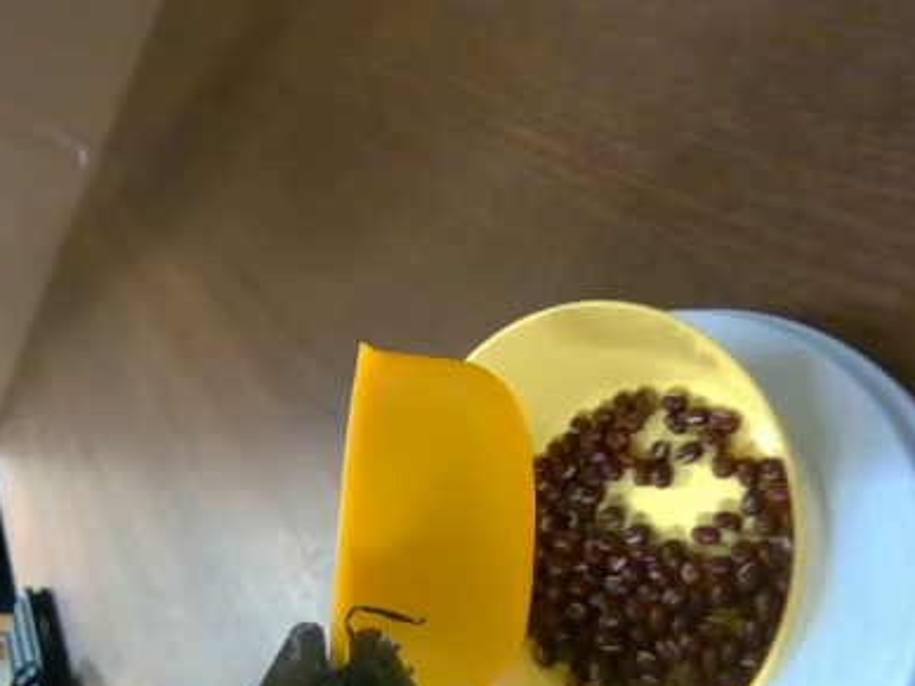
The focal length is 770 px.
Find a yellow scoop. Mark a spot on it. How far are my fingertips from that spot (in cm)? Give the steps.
Where the fingertips would meet: at (345, 666), depth ≈ 9.5 cm
Yellow scoop: at (435, 519), depth ≈ 11.7 cm
Ahead = object depth - fingertip depth = 11.7 - 9.5 = 2.2 cm
Right of the fingertips ≈ 1.4 cm
Down from the fingertips ≈ -1.4 cm
Straight-line distance = √(ahead² + right² + down²) = √(2.2² + 1.4² + (-1.4)²) = 3.0 cm
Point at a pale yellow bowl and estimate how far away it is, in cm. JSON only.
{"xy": [586, 350], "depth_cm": 22.5}
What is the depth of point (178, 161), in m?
0.684
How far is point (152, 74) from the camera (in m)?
0.799
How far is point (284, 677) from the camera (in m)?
0.077
